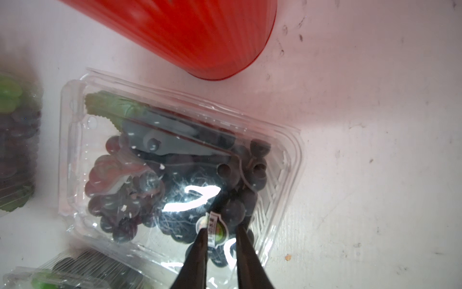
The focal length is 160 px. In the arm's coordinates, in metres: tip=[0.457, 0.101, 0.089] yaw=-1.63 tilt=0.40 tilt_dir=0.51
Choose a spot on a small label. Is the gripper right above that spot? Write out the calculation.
Small label: at (212, 229)
Going straight down, the gripper lands at: (228, 224)
Offset right in the picture ~ -0.010 m
Offset up in the picture ~ -0.004 m
Picture right, in the arm's axes = (cos(yaw), sin(yaw)) = (cos(-1.63), sin(-1.63)) = (-0.059, -0.998)
Picture up, in the arm's axes = (-sin(yaw), cos(yaw)) = (0.998, -0.059)
Move = offset right * picture right + offset up * picture up = -0.010 * (-0.059, -0.998) + (-0.004) * (0.998, -0.059) = (-0.003, 0.010) m
New position = tip + move = (0.457, 0.101) + (-0.003, 0.010) = (0.454, 0.111) m
Length of the move = sqrt((-0.003)**2 + 0.010**2) = 0.010 m
Lined up (within 0.02 m)? 0.010 < 0.02, so yes
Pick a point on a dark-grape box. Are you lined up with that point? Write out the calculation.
Dark-grape box: at (150, 162)
Going straight down, the gripper lands at: (228, 224)
Offset right in the picture ~ -0.058 m
Offset up in the picture ~ 0.035 m
Picture right, in the arm's axes = (cos(yaw), sin(yaw)) = (cos(-1.63), sin(-1.63)) = (-0.059, -0.998)
Picture up, in the arm's axes = (-sin(yaw), cos(yaw)) = (0.998, -0.059)
Move = offset right * picture right + offset up * picture up = -0.058 * (-0.059, -0.998) + 0.035 * (0.998, -0.059) = (0.038, 0.056) m
New position = tip + move = (0.457, 0.101) + (0.038, 0.056) = (0.495, 0.157) m
Length of the move = sqrt(0.038**2 + 0.056**2) = 0.068 m
Lined up (within 0.02 m)? 0.068 >= 0.02, so no
